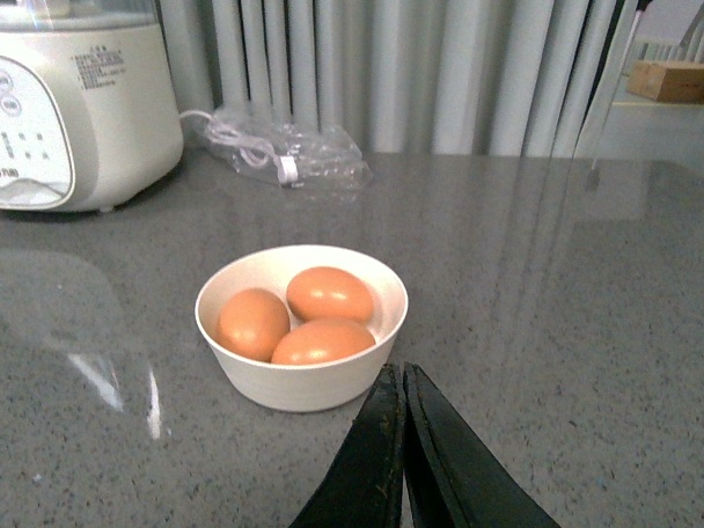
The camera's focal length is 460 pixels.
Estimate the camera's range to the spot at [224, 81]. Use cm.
63.1 cm
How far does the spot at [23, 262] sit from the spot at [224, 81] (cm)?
36.0 cm
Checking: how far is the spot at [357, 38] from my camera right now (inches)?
24.2 in
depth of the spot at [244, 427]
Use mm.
240 mm
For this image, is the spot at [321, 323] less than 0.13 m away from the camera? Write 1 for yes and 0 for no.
0
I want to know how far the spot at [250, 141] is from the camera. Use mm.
592 mm
